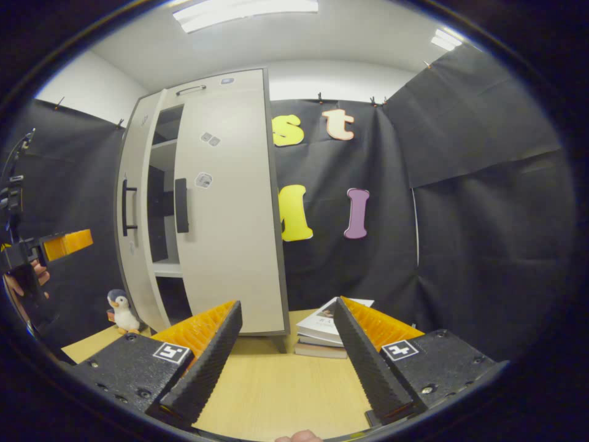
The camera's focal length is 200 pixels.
how far is pixel <172, 129> from the cabinet @ <208, 202> in real life
Answer in a sentence. The distance from the cabinet @ <208, 202> to pixel <172, 129> is 48.1 centimetres.
Kindly provide the distance between pixel <299, 142> and pixel <307, 116>. Answer in a sentence. The estimated distance from pixel <307, 116> to pixel <299, 142> is 24.3 centimetres.
Which is closer: pixel <326, 272>, the cabinet @ <208, 202>? Answer in a sentence. Between pixel <326, 272> and the cabinet @ <208, 202>, the one closer to the camera is the cabinet @ <208, 202>.
How big is the depth gap between pixel <299, 142> and pixel <347, 328>? Answer in a sentence. The front-to-back separation from pixel <347, 328> back to pixel <299, 142> is 89.6 centimetres.
If you measured from the camera, how much farther would pixel <307, 116> be than pixel <226, 258>? Answer in a sentence. The camera's distance to pixel <307, 116> is greater than its distance to pixel <226, 258> by 57.8 centimetres.
